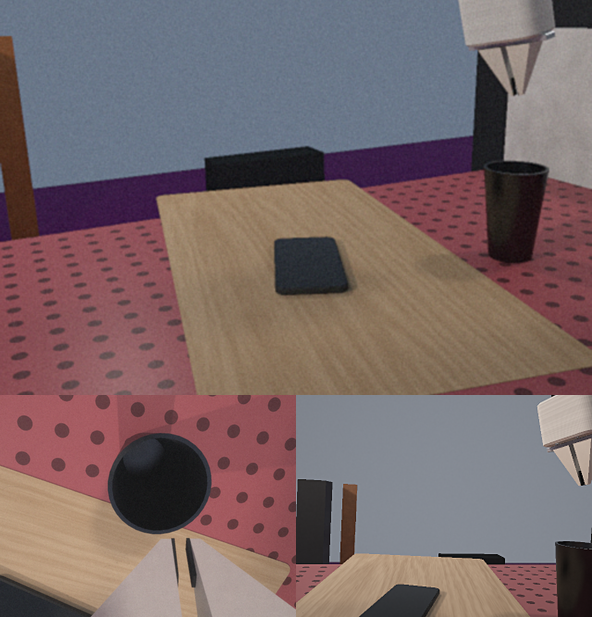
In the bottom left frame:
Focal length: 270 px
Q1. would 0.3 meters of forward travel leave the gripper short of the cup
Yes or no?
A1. no

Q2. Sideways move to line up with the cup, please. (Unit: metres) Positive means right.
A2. -0.004

